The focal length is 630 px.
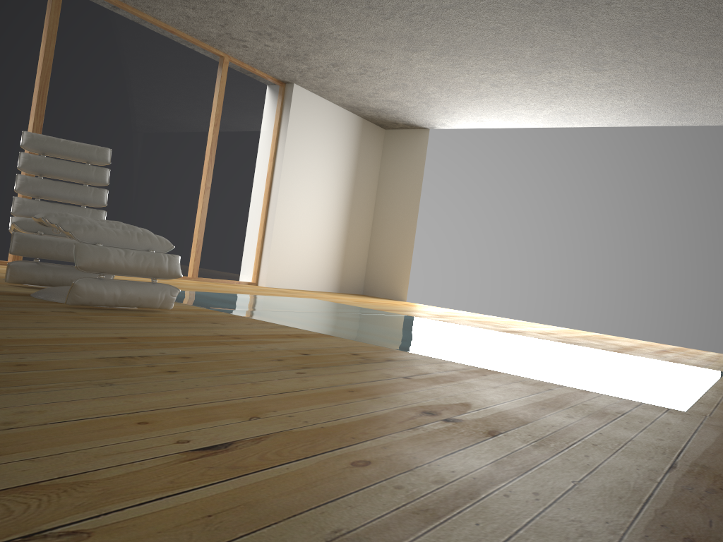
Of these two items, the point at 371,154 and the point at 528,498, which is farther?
the point at 371,154

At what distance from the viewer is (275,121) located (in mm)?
7465

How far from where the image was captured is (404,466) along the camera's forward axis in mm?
1178

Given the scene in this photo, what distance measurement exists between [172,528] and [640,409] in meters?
1.89

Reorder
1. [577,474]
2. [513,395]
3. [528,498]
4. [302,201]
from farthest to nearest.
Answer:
[302,201], [513,395], [577,474], [528,498]

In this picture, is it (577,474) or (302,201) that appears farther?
(302,201)

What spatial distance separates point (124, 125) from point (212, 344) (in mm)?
4108

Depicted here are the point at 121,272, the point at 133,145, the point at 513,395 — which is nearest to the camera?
the point at 513,395

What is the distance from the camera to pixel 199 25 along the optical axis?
5944 millimetres

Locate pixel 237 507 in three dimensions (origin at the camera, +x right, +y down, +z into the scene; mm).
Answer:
(-175, 360, 883)

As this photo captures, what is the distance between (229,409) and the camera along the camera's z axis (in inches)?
55.9

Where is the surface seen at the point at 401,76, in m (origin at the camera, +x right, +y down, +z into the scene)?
(0.42, -1.87, 6.65)

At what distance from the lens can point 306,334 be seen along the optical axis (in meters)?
3.12

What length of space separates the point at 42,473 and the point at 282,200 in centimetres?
666

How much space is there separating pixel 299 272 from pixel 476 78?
3.19 m

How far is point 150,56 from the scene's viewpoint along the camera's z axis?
5.95 metres

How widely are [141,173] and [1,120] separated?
1345 mm

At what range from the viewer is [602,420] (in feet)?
6.25

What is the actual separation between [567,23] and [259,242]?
13.7ft

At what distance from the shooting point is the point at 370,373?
2.19 meters

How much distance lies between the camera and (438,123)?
27.5ft

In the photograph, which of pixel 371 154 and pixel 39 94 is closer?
pixel 39 94

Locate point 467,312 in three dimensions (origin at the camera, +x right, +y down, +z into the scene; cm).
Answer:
(135, 77, 793)
